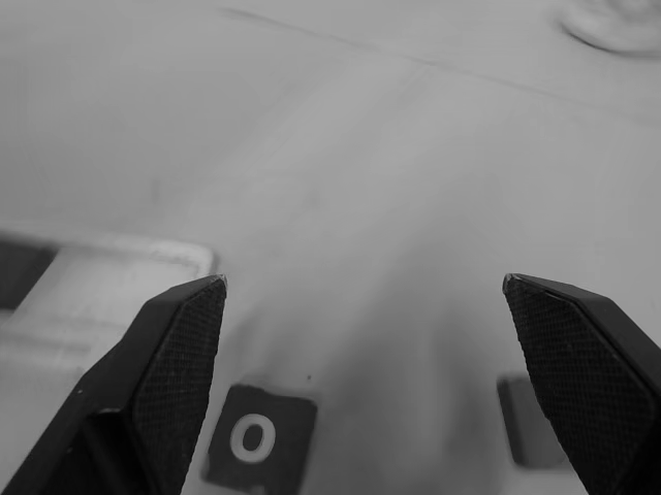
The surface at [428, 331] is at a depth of 15 centimetres.
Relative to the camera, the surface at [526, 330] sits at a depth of 9 centimetres.
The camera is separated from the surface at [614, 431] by 6 centimetres.
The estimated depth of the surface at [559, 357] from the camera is 8 centimetres.
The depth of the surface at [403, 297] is 16 centimetres.
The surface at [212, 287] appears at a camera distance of 9 centimetres.
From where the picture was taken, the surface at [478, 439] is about 13 centimetres away.
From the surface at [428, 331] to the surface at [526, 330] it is 6 centimetres.
